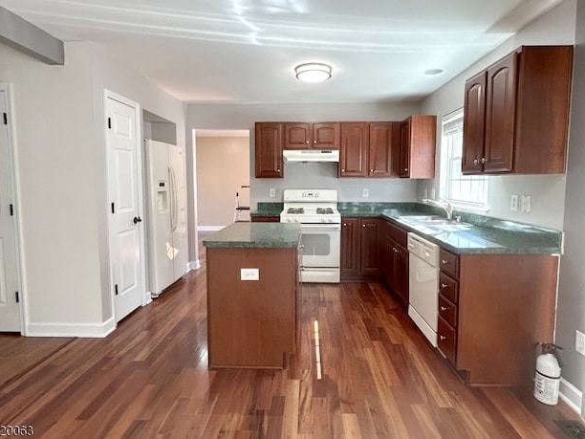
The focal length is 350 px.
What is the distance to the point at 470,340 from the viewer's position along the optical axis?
2.33 m

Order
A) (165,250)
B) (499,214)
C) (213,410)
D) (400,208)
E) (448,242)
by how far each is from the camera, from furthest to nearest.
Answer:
(400,208), (165,250), (499,214), (448,242), (213,410)

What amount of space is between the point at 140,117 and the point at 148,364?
249 cm

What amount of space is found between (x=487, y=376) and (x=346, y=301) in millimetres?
1795

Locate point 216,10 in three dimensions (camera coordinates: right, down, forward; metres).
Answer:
(-0.50, -1.38, 2.33)

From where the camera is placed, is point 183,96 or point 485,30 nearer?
point 485,30

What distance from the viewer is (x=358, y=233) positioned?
15.5ft

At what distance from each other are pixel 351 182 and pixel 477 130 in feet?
8.62

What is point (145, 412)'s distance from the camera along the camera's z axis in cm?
203

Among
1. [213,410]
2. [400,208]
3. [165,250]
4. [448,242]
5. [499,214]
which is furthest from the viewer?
[400,208]

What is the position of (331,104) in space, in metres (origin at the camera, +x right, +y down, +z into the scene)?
(0.56, -1.67, 5.16)

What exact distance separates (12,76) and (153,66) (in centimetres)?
115

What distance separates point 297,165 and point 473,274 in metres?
3.39

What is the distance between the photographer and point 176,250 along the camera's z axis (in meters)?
4.67

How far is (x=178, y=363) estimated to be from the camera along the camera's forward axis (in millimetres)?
2602

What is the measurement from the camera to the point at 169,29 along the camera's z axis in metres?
2.60

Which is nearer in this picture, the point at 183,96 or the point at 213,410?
the point at 213,410

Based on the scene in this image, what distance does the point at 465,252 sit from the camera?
230 cm

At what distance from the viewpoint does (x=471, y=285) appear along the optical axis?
232 cm

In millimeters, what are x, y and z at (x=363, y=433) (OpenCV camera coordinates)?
(376, 1132, 1870)

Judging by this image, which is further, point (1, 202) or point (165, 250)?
point (165, 250)

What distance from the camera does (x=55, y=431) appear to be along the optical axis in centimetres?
186

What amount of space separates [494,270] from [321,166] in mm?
3299
